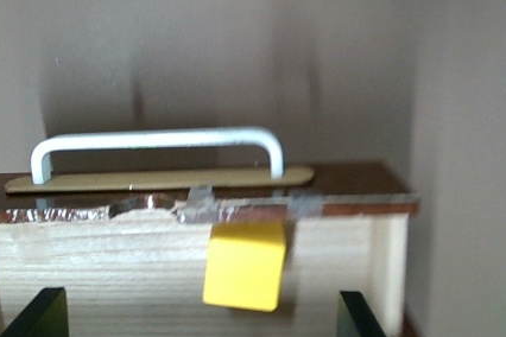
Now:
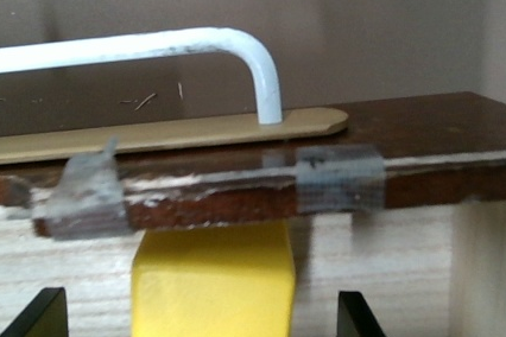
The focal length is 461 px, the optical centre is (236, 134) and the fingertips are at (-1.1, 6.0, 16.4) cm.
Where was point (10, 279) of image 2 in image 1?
[144, 247]
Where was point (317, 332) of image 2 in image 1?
[295, 286]
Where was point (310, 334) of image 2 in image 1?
[291, 287]
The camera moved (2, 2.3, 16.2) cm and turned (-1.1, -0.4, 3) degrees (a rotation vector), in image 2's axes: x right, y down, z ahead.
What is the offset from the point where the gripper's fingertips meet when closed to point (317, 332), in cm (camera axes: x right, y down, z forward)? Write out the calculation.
Same point in image 1: (295, 286)
Lens distortion: small
With the camera's turn undone = (295, 286) rotated by (1.1, 0.4, -3) degrees = (306, 273)
Shift in y = 273 − 332 = -59 px
Pixels from centre = 273 − 134 = 139 px
Depth = (focal length × move down − pixels from centre × move ahead) ÷ shift = (461 × 2.3 − 139 × 16.2) ÷ (-59) = (1060.3 − 2251.8) ÷ (-59) = -1191.5 ÷ (-59) = 20.2 cm
Right of the camera = (x − centre x) × depth ÷ focal length = (317 − 236) × 20.2 ÷ 461 = 3.5 cm
Down from the camera = (y − centre y) × depth ÷ focal length = (332 − 134) × 20.2 ÷ 461 = 8.7 cm
Offset = (right, down, depth) − fingertips = (3.5, 8.7, 20.2) − (-1.1, 6.0, 16.4) = (4.6, 2.7, 3.8) cm
Would closing now pinch that exact spot? no
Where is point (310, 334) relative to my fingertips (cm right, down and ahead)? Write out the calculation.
Same point in image 1: (291, 287)
Lens distortion: small
With the camera's turn undone = (291, 287) rotated by (1.1, 0.4, -3) degrees = (302, 274)
Shift in y = 274 − 334 = -60 px
Pixels from centre = 274 − 134 = 140 px
Depth = (focal length × move down − pixels from centre × move ahead) ÷ shift = (461 × 2.3 − 140 × 16.2) ÷ (-60) = (1060.3 − 2268) ÷ (-60) = -1207.7 ÷ (-60) = 20.1 cm
Right of the camera = (x − centre x) × depth ÷ focal length = (310 − 236) × 20.1 ÷ 461 = 3.2 cm
Down from the camera = (y − centre y) × depth ÷ focal length = (334 − 134) × 20.1 ÷ 461 = 8.7 cm
Offset = (right, down, depth) − fingertips = (3.2, 8.7, 20.1) − (-1.1, 6.0, 16.4) = (4.3, 2.7, 3.7) cm
Would closing now pinch that exact spot? no
